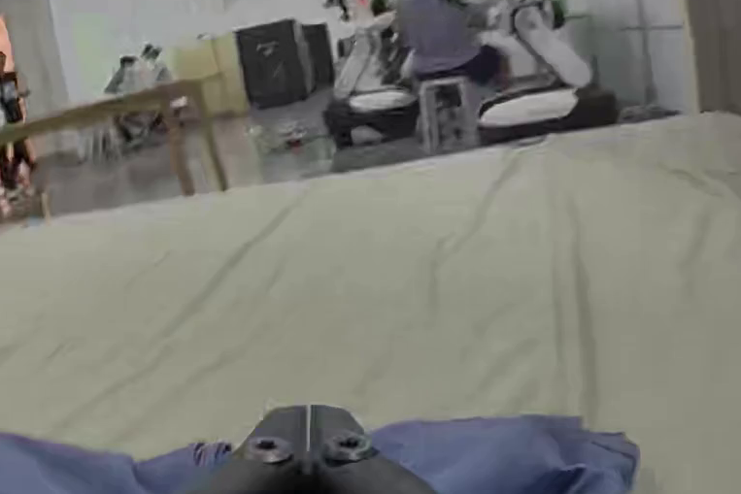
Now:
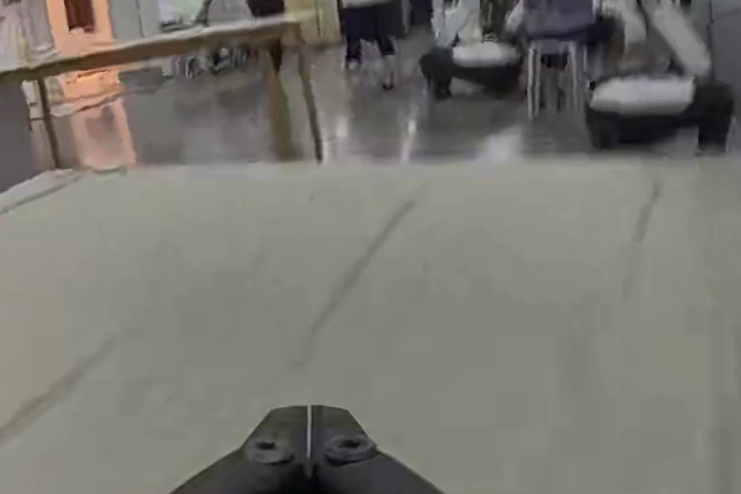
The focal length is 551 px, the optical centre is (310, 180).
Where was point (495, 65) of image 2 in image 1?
[392, 109]
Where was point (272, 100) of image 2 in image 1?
[180, 168]
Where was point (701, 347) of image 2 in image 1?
[542, 255]
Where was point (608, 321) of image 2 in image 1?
[459, 251]
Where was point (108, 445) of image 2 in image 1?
[34, 386]
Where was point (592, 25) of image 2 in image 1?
[478, 58]
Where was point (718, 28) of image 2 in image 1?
[600, 47]
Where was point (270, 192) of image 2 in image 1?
[173, 214]
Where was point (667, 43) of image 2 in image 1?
[549, 64]
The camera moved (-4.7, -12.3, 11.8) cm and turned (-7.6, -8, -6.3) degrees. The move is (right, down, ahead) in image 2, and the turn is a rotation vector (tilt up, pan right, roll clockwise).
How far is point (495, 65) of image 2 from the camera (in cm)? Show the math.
Match in image 1: (392, 109)
Lens distortion: too large to triangulate
Depth ≈ 360.2 cm
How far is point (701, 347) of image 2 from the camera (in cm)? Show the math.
Match in image 1: (542, 255)
Lens distortion: too large to triangulate
Depth ≈ 44.1 cm
